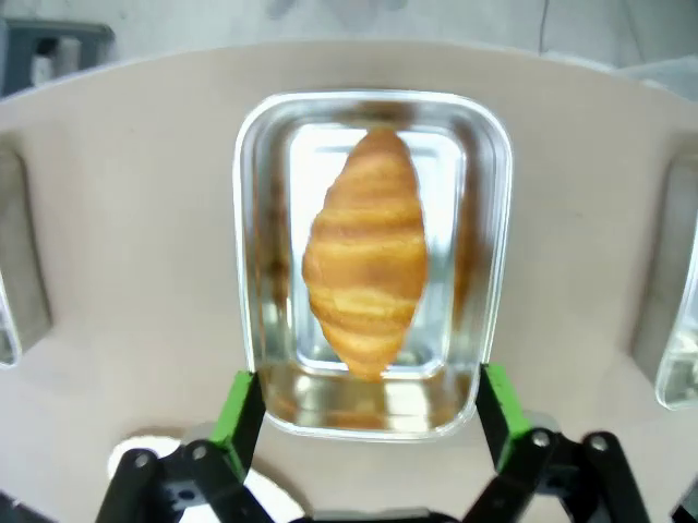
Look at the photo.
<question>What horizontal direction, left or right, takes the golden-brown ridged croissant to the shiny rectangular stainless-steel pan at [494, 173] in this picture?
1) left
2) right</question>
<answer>2)</answer>
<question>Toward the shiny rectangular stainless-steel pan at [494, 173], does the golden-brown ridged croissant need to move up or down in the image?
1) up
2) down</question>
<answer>1)</answer>
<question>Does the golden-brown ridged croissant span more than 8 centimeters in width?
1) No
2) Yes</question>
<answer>1)</answer>
